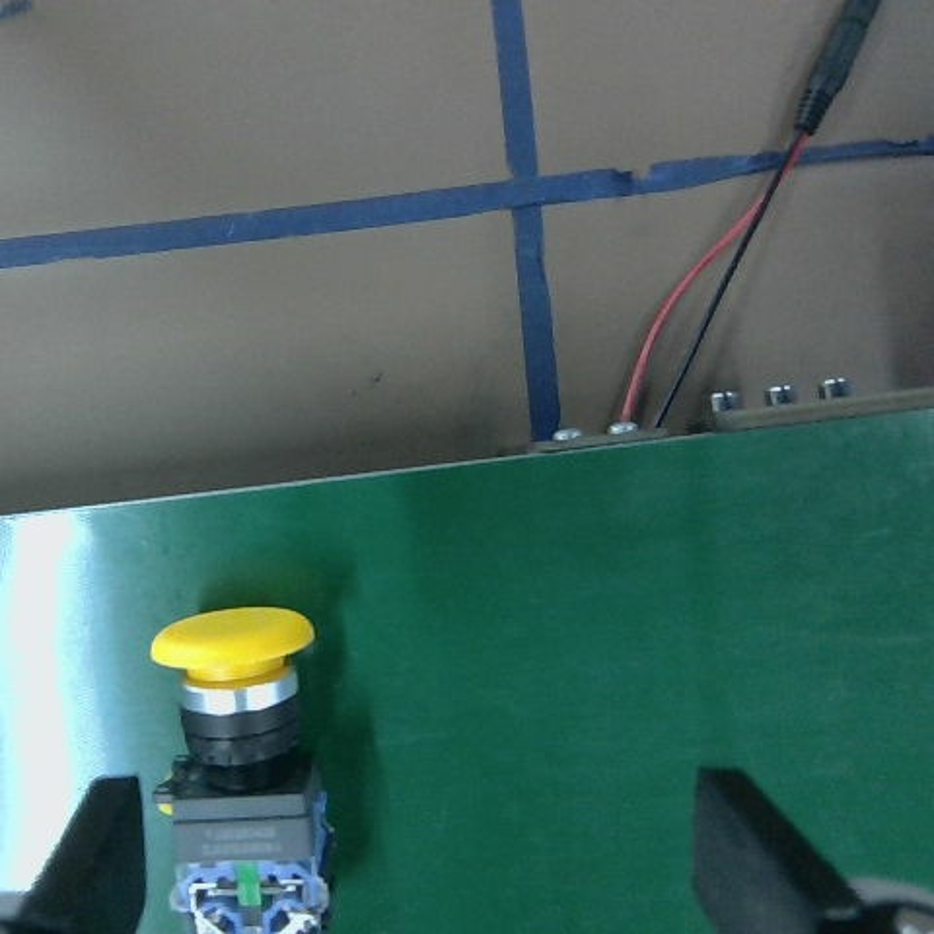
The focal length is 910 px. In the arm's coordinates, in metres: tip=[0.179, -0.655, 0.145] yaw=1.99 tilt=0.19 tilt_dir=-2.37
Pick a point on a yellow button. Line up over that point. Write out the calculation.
Yellow button: pixel (246, 643)
Spot straight below the gripper: (413, 706)
Gap right in the picture ≈ -0.040 m
Gap up in the picture ≈ 0.020 m
Picture right, in the arm's axes = (cos(yaw), sin(yaw)) = (cos(1.99), sin(1.99)) = (-0.407, 0.913)
Picture up, in the arm's axes = (-sin(yaw), cos(yaw)) = (-0.913, -0.407)
Move = gap right × picture right + gap up × picture up = -0.040 × (-0.407, 0.913) + 0.020 × (-0.913, -0.407) = (-0.002, -0.045) m
Goal = tip + move = (0.179, -0.655) + (-0.002, -0.045) = (0.177, -0.700) m
Distance to move = √((-0.002)² + (-0.045)²) = 0.045 m
Lined up to begin with (within 0.02 m)? 0.045 ≥ 0.02, so no
